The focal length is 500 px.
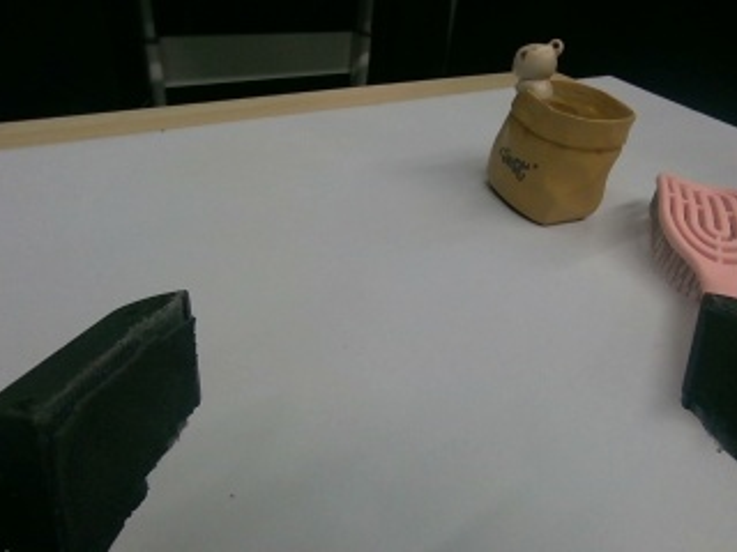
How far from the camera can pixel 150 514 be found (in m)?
0.167

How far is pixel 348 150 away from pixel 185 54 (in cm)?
149.8

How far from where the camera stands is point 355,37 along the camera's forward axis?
73.95 inches

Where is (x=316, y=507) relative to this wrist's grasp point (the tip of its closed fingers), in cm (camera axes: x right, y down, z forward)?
(-3.4, 7.3, 6.2)

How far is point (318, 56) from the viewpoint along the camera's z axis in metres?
1.874

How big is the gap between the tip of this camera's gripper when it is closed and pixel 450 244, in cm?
19.9

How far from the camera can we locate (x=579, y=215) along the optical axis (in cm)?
33.8

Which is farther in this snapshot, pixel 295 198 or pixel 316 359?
pixel 295 198

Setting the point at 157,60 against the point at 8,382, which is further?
the point at 157,60

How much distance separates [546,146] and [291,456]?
0.236 meters

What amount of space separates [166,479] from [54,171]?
9.28 inches

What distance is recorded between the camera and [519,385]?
22.7cm

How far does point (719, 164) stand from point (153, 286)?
0.509m

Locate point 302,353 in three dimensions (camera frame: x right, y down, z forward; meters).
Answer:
(-0.029, 0.035, 0.228)

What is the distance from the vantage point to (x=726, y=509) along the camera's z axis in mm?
188

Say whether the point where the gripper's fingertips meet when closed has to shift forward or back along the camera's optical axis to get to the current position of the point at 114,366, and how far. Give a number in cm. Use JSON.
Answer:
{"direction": "back", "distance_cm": 4.6}

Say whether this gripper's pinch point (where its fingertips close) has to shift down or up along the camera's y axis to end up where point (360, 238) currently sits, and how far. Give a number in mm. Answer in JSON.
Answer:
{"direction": "up", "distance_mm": 30}

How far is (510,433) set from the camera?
0.206m

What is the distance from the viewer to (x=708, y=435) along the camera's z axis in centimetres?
21.4

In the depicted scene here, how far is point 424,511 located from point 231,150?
0.286m

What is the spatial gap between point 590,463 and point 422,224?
0.175 metres

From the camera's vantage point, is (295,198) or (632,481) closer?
(632,481)

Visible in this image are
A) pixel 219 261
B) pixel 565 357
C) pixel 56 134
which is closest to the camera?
pixel 565 357

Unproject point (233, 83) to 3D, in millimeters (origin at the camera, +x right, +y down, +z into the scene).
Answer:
(-468, -672, 1770)

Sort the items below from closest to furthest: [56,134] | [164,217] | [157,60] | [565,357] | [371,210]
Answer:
[565,357] → [164,217] → [371,210] → [56,134] → [157,60]

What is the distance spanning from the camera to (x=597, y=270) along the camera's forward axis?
305 mm

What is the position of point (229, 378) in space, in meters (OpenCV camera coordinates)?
(-0.058, 0.043, 0.213)
